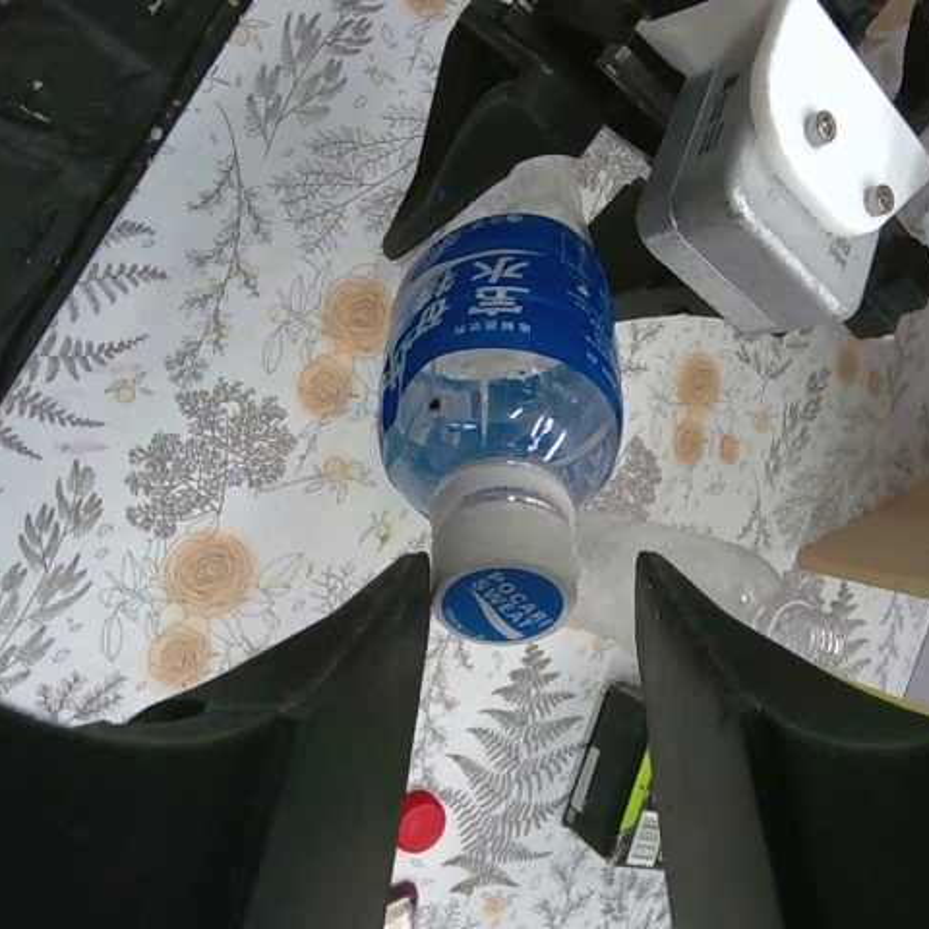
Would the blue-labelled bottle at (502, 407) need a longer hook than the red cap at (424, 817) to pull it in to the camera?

no

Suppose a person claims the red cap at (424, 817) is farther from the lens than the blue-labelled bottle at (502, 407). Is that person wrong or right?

right

